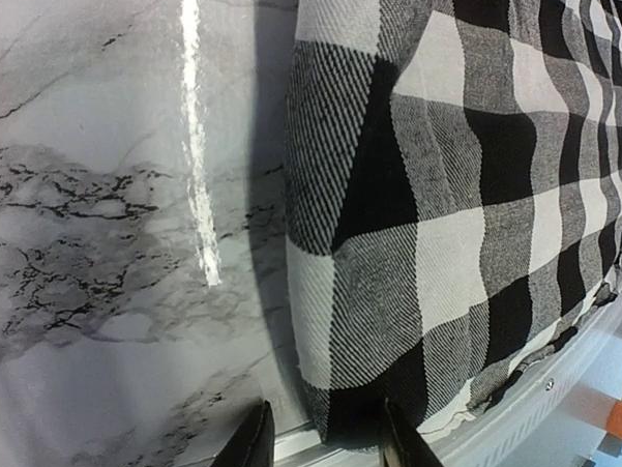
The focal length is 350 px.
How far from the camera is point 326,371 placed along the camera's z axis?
0.09 m

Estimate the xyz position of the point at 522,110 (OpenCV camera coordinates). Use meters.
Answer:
(0.097, -0.058, 0.134)

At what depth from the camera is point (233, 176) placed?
0.272 feet

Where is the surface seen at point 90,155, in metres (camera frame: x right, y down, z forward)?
(-0.050, -0.017, 0.067)

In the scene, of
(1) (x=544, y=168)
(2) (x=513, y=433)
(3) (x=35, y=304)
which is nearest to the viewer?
(3) (x=35, y=304)

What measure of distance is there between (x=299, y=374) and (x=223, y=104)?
0.08m

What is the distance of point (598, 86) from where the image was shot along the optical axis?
0.17 m

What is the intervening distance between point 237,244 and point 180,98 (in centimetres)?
3.8

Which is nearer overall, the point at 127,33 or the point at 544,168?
the point at 127,33

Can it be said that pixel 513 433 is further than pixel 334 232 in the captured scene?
Yes

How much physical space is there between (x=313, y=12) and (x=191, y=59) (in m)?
0.03

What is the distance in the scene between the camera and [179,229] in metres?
0.08

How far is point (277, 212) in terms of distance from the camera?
0.09 m

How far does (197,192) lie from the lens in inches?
3.12

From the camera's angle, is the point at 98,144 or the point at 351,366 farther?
the point at 351,366

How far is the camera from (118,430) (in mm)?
75

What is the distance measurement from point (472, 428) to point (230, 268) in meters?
0.16

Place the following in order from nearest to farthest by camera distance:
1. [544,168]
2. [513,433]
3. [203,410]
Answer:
[203,410], [544,168], [513,433]

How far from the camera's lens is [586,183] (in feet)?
0.60

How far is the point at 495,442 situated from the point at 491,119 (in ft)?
0.63

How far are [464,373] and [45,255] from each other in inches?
5.70

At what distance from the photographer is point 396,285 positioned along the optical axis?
0.10 metres

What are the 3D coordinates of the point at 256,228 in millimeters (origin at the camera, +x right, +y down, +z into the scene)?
(-14, -1, 87)
